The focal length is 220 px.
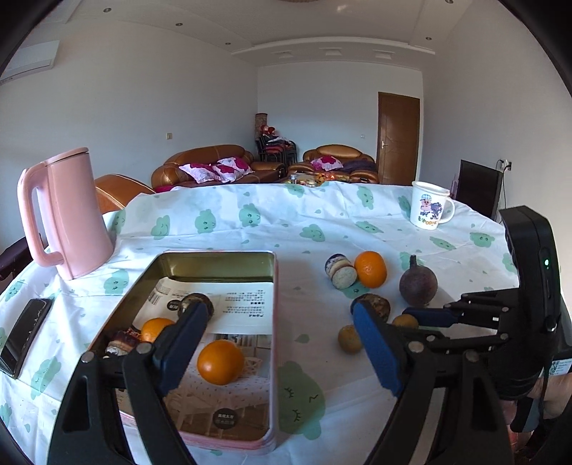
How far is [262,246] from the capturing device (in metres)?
0.352

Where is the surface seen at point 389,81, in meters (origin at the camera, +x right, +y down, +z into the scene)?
(2.171, -3.248, 3.031)

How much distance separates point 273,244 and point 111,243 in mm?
330

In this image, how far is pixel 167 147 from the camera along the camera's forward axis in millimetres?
2440

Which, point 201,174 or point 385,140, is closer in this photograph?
point 201,174

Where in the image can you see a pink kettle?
(68,214)

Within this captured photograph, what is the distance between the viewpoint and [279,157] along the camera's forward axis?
3993 mm

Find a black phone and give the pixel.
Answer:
(25, 336)

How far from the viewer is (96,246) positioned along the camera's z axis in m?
0.288

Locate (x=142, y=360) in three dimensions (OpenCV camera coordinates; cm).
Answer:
(-5.3, 4.5, 6.3)

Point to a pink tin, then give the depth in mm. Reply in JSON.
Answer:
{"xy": [273, 322], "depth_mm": 153}

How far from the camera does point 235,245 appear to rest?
14.17 inches

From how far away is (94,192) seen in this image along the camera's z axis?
0.941ft

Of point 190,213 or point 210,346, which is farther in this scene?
point 190,213

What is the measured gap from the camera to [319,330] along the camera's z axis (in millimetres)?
201

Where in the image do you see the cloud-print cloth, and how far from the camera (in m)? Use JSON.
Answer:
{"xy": [286, 222], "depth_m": 0.446}

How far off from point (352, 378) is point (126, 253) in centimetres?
37.7

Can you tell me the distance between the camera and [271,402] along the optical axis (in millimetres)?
97

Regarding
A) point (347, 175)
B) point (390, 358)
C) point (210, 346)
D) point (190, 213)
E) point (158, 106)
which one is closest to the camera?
point (390, 358)

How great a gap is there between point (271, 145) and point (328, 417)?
4417 mm

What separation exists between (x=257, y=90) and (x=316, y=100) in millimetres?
1377
